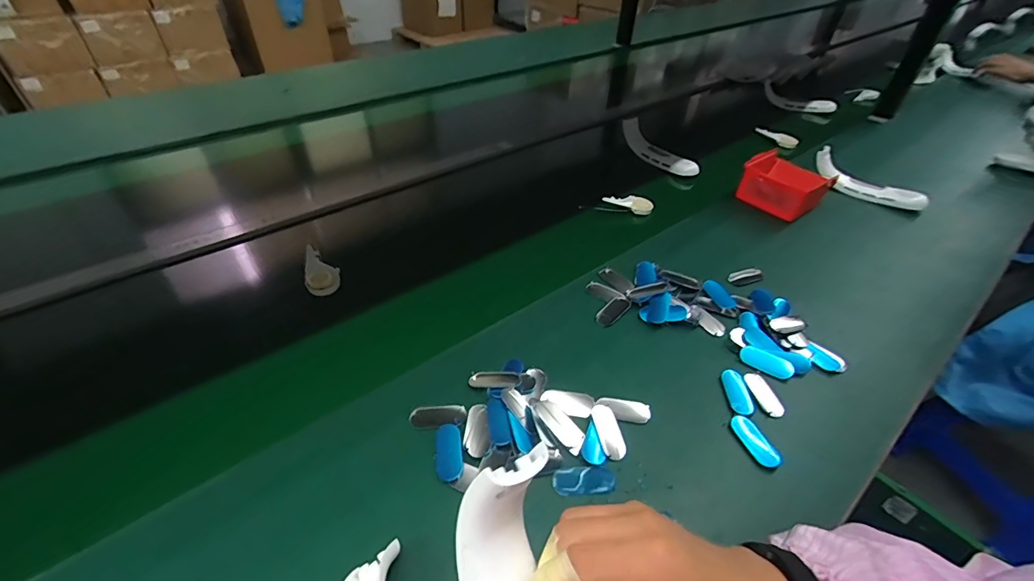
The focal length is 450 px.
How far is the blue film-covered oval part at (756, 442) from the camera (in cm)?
45.6
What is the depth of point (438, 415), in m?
0.47
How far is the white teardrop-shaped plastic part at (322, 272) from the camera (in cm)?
64.7
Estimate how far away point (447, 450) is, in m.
0.44
